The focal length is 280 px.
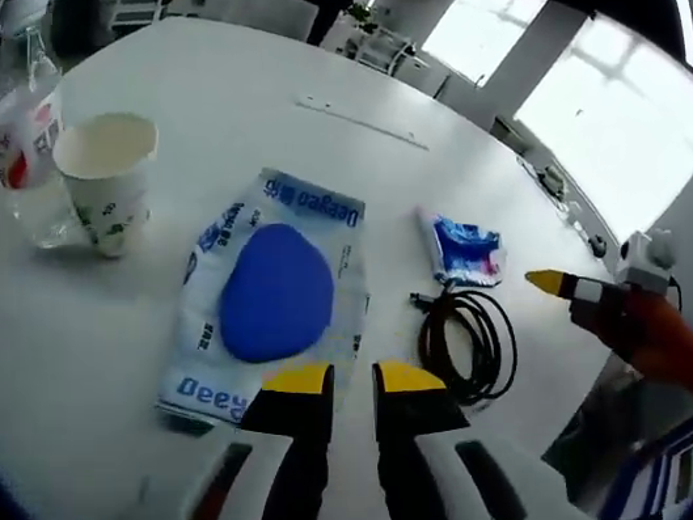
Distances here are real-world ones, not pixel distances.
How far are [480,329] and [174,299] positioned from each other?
0.909 ft

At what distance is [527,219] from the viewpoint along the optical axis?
1.967 ft

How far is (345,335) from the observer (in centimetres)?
18.8

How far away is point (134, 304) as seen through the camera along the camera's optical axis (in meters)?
0.138

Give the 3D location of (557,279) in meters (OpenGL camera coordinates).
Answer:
(0.225, -0.025, -0.234)

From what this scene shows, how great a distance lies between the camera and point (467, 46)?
2668 mm

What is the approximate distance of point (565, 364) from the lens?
311 millimetres

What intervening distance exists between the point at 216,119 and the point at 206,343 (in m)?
0.268

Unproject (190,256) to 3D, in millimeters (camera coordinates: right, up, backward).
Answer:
(-112, 1, -177)

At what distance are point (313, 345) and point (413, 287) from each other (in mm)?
124

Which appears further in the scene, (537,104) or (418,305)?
(537,104)

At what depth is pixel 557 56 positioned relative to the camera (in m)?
1.594

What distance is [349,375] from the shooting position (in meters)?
0.175

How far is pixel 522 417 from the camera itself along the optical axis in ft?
0.716

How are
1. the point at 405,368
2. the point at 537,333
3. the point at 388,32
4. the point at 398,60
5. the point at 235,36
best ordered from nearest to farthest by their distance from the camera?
the point at 405,368
the point at 537,333
the point at 235,36
the point at 388,32
the point at 398,60

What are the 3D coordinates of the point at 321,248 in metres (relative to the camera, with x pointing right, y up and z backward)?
(-0.020, 0.010, -0.225)

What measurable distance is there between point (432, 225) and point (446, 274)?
0.055 metres

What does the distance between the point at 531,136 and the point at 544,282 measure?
2.738 metres

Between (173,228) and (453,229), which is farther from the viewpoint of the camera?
(453,229)

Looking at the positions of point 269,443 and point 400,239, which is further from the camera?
point 400,239

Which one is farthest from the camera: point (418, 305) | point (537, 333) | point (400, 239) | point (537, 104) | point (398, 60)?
point (398, 60)

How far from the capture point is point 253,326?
0.162m

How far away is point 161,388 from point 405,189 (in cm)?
35.5
